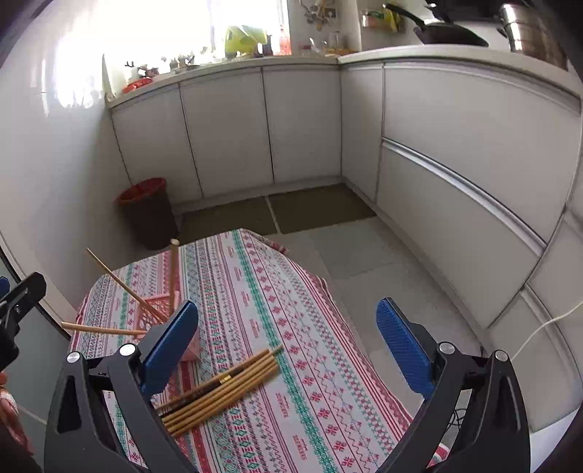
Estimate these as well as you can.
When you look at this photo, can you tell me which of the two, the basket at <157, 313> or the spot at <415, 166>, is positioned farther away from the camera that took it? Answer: Depth comparison of the basket at <157, 313> and the spot at <415, 166>: the farther is the spot at <415, 166>.
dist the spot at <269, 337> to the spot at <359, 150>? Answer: Between the spot at <269, 337> and the spot at <359, 150>, the distance is 0.957 metres.
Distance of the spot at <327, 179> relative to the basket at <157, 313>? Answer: The 3D distance between the basket at <157, 313> and the spot at <327, 179> comes to 1.180 metres.
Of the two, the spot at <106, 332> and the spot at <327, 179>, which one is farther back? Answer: Measured from the camera, the farther of the spot at <106, 332> and the spot at <327, 179> is the spot at <327, 179>.
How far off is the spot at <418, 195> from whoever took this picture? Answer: The camera is separated from the spot at <418, 195> by 0.672 metres.
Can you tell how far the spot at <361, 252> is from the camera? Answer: The distance from the camera to the spot at <361, 252> is 0.868 metres.
